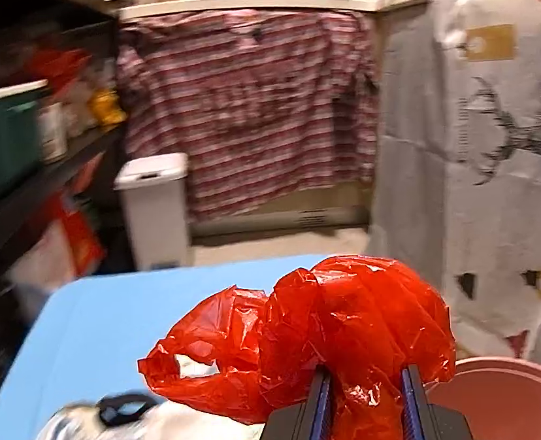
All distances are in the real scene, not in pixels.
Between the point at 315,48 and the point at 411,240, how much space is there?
0.68m

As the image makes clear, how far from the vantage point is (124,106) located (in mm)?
1195

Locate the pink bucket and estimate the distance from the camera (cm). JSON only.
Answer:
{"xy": [538, 419], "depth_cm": 39.0}

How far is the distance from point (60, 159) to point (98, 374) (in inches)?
20.58

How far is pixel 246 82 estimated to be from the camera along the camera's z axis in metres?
1.22

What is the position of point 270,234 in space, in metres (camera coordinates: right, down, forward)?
(-0.001, 0.052, 1.482)

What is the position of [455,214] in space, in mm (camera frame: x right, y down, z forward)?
(346, -17, 705)

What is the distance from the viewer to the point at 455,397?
43.4cm

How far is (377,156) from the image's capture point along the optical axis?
4.054 feet

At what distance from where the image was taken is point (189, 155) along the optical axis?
1274mm

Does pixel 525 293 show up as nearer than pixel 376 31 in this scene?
Yes

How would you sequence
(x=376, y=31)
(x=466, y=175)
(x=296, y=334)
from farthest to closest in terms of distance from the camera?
(x=376, y=31) → (x=466, y=175) → (x=296, y=334)

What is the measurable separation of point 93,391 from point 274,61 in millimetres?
1081

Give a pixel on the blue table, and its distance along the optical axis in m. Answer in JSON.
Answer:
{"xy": [107, 321], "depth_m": 0.505}

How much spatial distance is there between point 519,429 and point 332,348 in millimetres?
504

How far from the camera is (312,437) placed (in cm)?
7.9

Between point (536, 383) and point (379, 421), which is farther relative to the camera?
point (536, 383)

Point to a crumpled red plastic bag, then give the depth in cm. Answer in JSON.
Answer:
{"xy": [342, 334], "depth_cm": 10.6}

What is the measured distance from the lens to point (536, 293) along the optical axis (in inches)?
20.99

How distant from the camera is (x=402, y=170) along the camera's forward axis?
1037mm
